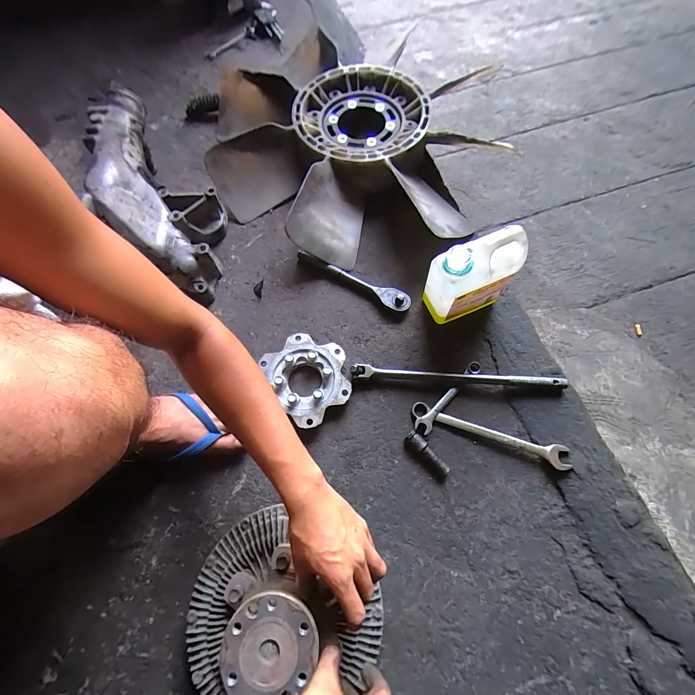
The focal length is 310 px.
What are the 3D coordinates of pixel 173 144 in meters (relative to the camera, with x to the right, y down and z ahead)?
(-0.408, -0.477, 0.720)

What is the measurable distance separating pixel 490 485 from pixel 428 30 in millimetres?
1945

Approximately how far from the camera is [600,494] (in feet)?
1.51

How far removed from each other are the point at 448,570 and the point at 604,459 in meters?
0.29

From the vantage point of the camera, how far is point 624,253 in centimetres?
93.1

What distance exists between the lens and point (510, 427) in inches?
19.97

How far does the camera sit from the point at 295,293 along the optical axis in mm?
601

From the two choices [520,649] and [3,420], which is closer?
[3,420]

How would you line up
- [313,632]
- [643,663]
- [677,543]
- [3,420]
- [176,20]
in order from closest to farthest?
[3,420] < [313,632] < [643,663] < [677,543] < [176,20]

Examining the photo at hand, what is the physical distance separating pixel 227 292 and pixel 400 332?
345 mm

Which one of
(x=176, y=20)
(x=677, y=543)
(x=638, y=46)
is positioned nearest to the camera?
(x=677, y=543)

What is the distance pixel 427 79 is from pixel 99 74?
156.6 cm

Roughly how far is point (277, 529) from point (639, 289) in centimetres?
111.4

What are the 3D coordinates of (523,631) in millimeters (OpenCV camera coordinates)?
(239, 384, 416)

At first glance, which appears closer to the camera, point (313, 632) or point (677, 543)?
point (313, 632)

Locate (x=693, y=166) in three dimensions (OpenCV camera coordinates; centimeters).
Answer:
(118.2, -62.0, 104.7)

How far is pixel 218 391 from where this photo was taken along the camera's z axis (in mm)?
338

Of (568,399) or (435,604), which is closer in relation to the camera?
(435,604)

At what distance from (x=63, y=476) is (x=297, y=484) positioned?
22.9 cm

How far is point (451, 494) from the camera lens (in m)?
0.47

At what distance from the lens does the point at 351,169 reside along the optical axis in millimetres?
608

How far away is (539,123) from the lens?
1252 millimetres

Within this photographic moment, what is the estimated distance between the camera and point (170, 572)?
440mm
